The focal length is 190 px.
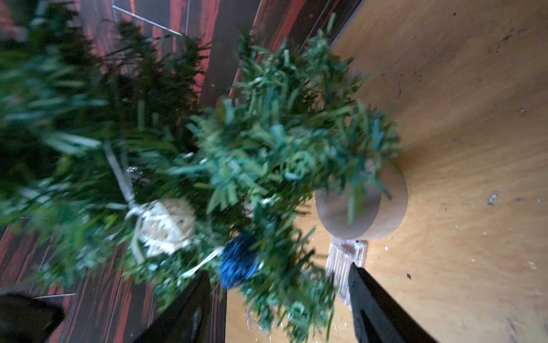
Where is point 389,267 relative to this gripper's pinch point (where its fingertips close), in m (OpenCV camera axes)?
(0.131, 0.055, 0.129)

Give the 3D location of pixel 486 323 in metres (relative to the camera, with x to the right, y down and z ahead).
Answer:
(0.165, 0.113, 0.151)

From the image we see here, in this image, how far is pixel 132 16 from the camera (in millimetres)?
344

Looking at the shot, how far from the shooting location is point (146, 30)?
363 millimetres

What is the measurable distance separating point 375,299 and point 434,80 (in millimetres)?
238

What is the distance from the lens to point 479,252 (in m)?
0.16

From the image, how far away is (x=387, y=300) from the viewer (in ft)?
0.24

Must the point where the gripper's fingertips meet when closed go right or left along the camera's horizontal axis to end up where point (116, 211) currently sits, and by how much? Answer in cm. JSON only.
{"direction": "left", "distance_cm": 10.7}

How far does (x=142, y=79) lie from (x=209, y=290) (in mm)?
139

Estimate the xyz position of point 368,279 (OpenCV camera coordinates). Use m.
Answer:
(0.041, 0.045, 0.085)

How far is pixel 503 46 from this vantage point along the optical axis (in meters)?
0.17

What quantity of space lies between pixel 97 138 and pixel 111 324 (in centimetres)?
89.9

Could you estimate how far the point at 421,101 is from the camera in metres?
0.22

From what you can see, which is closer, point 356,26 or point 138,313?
point 356,26

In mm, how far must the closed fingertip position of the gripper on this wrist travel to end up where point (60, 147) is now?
129

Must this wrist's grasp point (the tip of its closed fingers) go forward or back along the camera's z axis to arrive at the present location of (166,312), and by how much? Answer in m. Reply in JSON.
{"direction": "back", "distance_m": 0.026}

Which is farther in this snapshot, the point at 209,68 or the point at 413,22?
the point at 209,68

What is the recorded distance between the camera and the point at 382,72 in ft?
0.89

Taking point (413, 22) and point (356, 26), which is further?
point (356, 26)

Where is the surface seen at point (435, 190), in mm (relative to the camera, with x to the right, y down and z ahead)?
(161, 20, 195)

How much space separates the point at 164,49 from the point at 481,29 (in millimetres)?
493

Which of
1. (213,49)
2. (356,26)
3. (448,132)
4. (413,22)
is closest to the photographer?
(448,132)

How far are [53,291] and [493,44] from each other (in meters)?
1.15

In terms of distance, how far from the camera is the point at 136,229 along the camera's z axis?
126 millimetres

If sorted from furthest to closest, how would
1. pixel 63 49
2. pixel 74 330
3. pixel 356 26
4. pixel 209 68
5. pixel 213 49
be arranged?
pixel 74 330, pixel 209 68, pixel 213 49, pixel 356 26, pixel 63 49

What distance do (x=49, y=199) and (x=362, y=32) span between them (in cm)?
41.3

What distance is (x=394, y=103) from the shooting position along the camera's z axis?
243 mm
